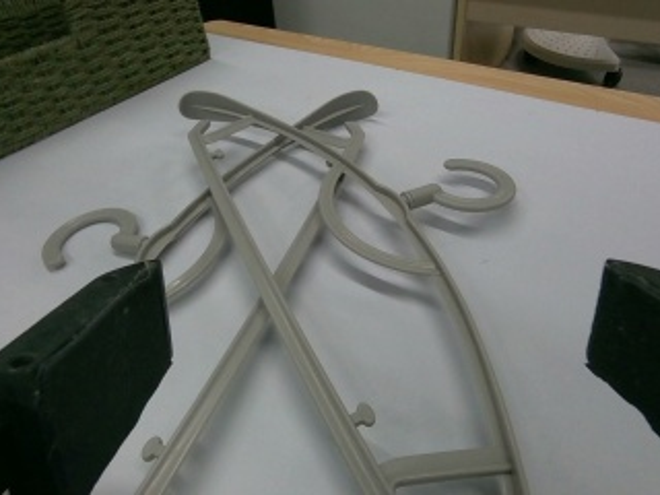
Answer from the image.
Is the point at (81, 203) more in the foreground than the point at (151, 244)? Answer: No
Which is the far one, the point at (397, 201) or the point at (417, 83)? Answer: The point at (417, 83)
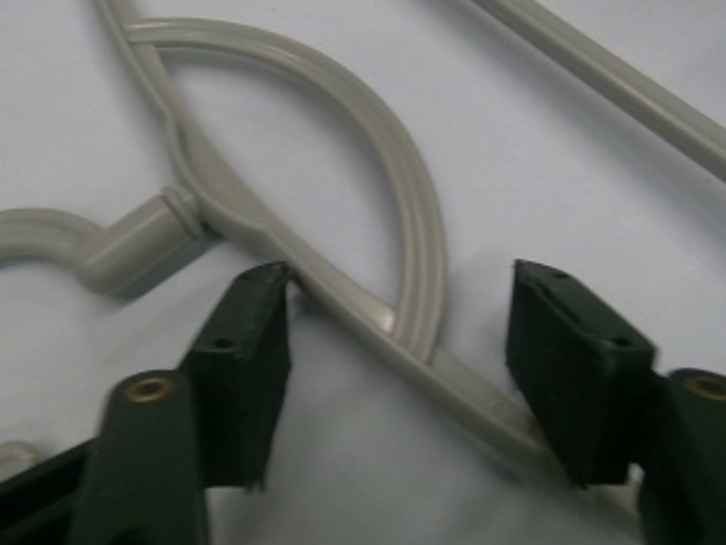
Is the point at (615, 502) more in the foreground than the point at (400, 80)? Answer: Yes
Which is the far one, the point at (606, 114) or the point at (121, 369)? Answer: The point at (606, 114)
